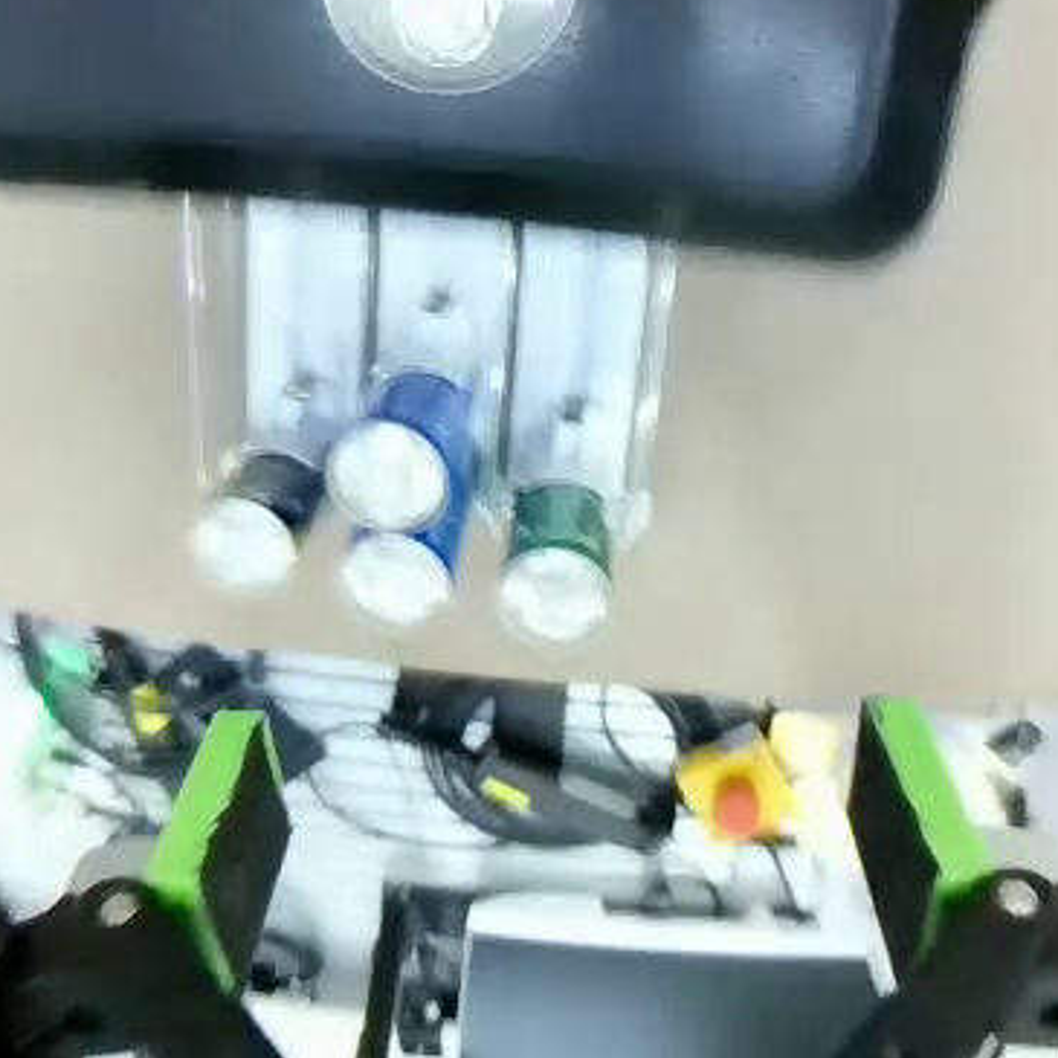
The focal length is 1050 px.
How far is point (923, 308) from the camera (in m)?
0.555
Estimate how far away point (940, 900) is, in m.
0.096
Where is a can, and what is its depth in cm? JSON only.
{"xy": [392, 471], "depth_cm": 43.8}
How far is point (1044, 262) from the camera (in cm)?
54.5
